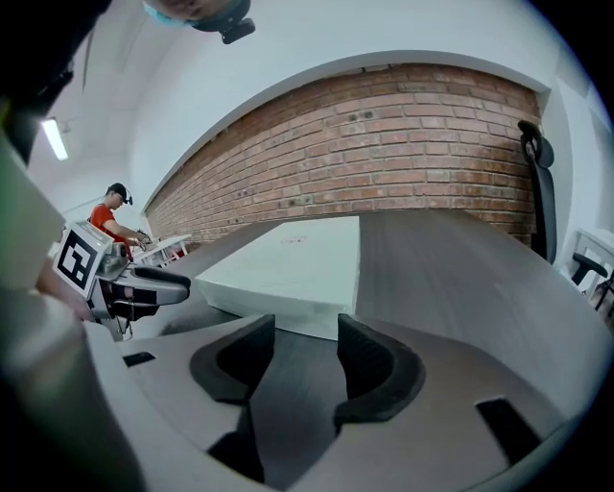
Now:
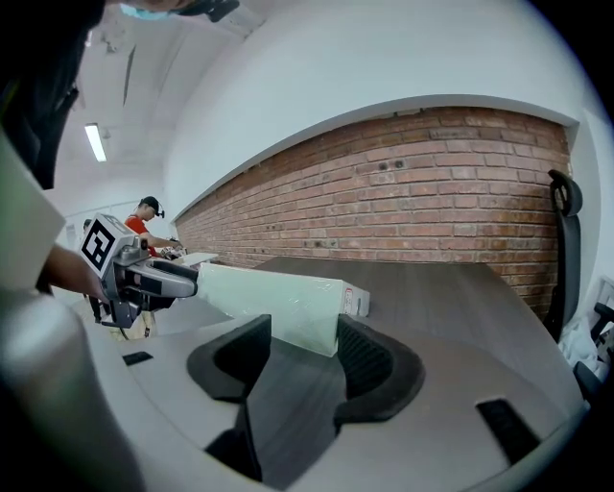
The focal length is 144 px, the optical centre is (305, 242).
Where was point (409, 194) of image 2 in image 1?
[380, 143]
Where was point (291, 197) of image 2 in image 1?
[261, 157]
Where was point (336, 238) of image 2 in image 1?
[310, 194]
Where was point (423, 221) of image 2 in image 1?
[396, 168]
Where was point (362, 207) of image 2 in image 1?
[334, 158]
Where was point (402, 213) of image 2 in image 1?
[374, 162]
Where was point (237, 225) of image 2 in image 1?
[208, 198]
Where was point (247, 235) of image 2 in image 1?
[220, 207]
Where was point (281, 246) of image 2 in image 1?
[255, 211]
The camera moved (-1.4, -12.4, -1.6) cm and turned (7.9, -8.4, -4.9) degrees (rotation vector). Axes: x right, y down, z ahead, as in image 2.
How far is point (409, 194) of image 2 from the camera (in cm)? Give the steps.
Match in image 1: (380, 143)
Lens distortion: too large to triangulate
Estimated depth ≈ 53.6 cm
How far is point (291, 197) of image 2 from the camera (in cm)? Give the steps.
Match in image 1: (261, 157)
Lens distortion: too large to triangulate
Estimated depth ≈ 88.1 cm
